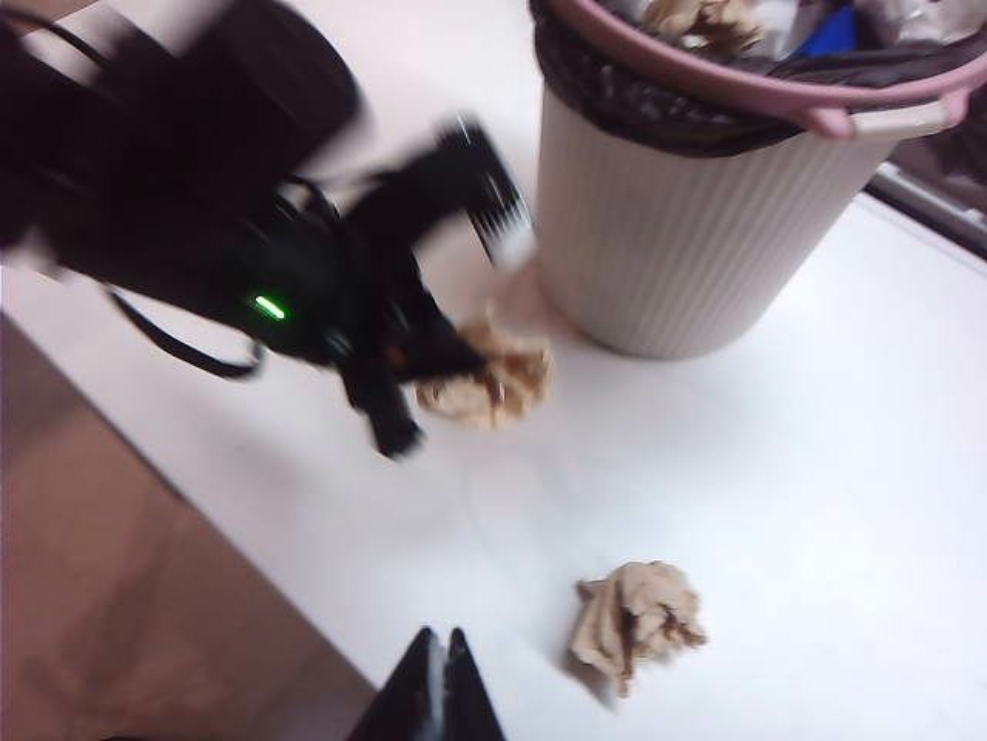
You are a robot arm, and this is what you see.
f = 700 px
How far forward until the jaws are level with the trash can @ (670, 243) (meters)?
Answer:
0.314 meters
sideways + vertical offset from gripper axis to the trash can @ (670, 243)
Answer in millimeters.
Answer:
97 millimeters right and 65 millimeters down
